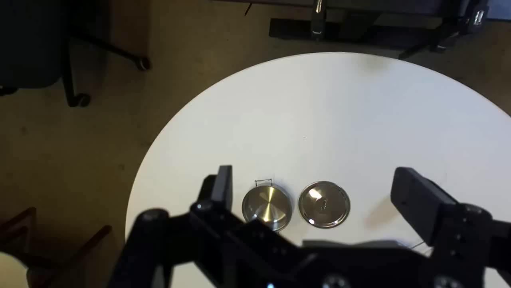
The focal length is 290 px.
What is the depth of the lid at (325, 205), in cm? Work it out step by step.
Actual span ≈ 9.9 cm
Endpoints: (303, 191), (345, 218)
Span in the image = sqrt((345 - 303)^2 + (218 - 191)^2) = 50 px
Distance from the camera = focal length * actual span / span in the image = 290 * 9.9 / 50 = 57.4 cm
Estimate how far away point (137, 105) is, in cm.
153.4
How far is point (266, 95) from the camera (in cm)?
57.8
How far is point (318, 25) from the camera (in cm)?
52.4
